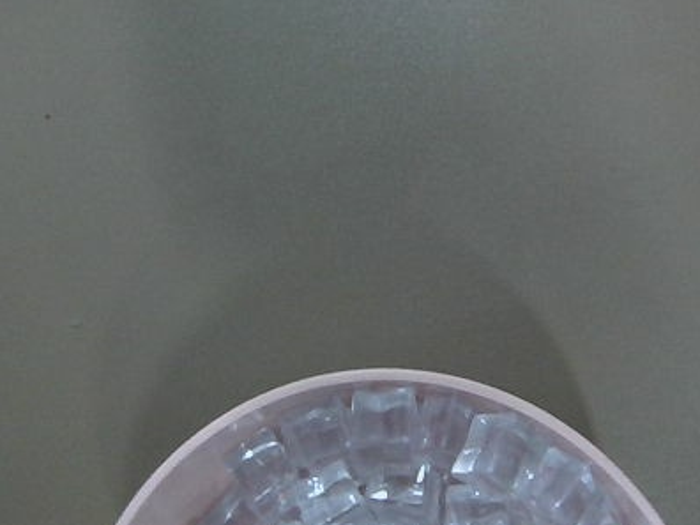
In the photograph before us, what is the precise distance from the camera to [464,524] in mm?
290

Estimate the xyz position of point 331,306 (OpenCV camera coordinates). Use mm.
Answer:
(-8, 19, 360)

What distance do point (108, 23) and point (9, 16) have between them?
4.8cm

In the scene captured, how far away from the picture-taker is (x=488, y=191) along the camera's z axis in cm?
35.0

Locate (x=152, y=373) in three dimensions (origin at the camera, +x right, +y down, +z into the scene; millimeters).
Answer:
(-86, 49, 372)

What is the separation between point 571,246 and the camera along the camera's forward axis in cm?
34.3

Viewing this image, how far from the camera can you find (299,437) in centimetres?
28.8

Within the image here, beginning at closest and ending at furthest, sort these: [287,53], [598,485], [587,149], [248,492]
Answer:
[598,485] < [248,492] < [587,149] < [287,53]

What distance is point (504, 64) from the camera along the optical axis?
351mm

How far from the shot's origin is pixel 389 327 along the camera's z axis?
0.355 meters

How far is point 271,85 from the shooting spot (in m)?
0.369

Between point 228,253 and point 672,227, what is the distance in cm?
19.3

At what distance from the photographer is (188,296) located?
0.371 metres

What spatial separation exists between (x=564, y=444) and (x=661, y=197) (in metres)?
0.137

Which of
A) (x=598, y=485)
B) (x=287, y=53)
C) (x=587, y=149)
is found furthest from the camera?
(x=287, y=53)

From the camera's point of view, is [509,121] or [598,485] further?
[509,121]

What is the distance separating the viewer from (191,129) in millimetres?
374

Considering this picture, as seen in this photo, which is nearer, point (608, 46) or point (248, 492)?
point (248, 492)

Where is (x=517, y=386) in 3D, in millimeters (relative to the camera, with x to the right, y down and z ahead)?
(71, 53, 345)

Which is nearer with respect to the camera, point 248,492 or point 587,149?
point 248,492

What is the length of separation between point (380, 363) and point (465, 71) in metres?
0.133

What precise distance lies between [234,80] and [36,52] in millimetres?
95

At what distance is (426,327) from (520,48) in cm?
12.9
